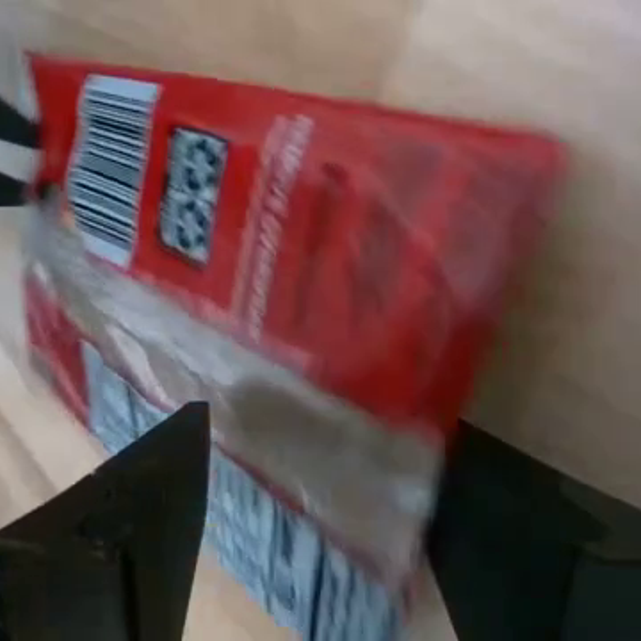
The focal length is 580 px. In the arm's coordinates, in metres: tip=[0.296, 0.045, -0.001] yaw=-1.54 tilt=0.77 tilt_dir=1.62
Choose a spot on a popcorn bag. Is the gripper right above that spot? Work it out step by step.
Popcorn bag: at (278, 234)
Where the gripper would land: (303, 422)
Error right in the image ~ -0.006 m
Error up in the image ~ 0.035 m
Image right, in the arm's axes = (cos(yaw), sin(yaw)) = (cos(-1.54), sin(-1.54)) = (0.031, -1.000)
Image up, in the arm's axes = (-sin(yaw), cos(yaw)) = (1.000, 0.031)
Move = error right * image right + error up * image up = -0.006 * (0.031, -1.000) + 0.035 * (1.000, 0.031) = (0.035, 0.007) m
Goal = tip + move = (0.296, 0.045) + (0.035, 0.007) = (0.331, 0.052) m
Length of the move = sqrt(0.035**2 + 0.007**2) = 0.036 m
Lined up (within 0.02 m)? 0.036 >= 0.02, so no
